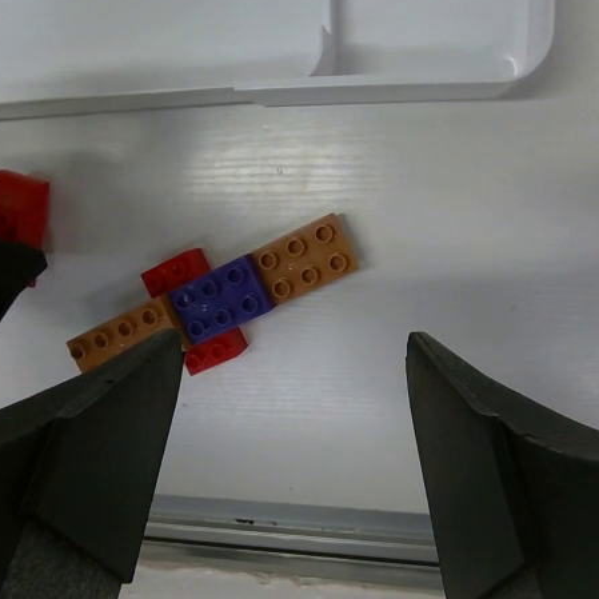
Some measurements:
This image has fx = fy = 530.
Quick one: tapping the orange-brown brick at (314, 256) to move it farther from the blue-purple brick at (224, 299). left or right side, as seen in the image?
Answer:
Left.
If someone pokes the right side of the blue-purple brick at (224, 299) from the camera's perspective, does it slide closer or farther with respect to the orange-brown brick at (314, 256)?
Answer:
Farther.
